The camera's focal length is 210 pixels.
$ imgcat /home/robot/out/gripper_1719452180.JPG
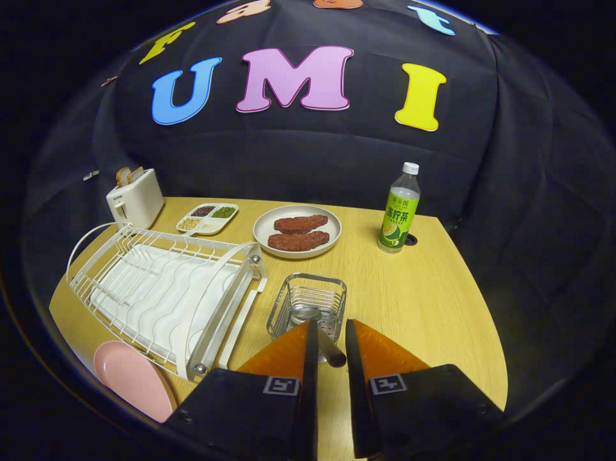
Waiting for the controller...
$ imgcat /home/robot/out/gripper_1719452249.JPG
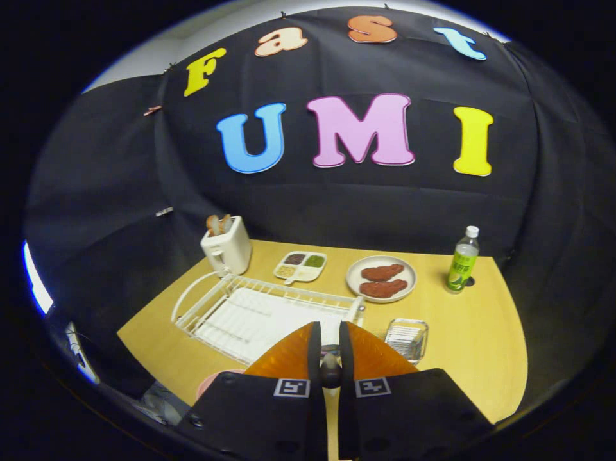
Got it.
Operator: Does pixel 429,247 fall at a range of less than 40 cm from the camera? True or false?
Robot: False.
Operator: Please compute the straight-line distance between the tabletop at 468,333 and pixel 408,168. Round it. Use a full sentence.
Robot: The distance of the tabletop at 468,333 from pixel 408,168 is about 61 cm.
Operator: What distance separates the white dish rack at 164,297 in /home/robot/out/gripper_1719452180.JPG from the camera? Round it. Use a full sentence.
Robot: Looking through the camera, the white dish rack at 164,297 in /home/robot/out/gripper_1719452180.JPG is about 30 cm away.
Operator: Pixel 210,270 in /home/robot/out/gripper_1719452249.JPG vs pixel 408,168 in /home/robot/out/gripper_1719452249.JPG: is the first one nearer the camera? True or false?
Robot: False.
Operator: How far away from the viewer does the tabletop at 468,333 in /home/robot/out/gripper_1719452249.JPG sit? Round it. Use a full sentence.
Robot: The estimated depth of the tabletop at 468,333 in /home/robot/out/gripper_1719452249.JPG from the camera is 32 cm.
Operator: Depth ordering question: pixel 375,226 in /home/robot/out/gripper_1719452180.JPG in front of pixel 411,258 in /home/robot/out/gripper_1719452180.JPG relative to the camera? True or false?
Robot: False.
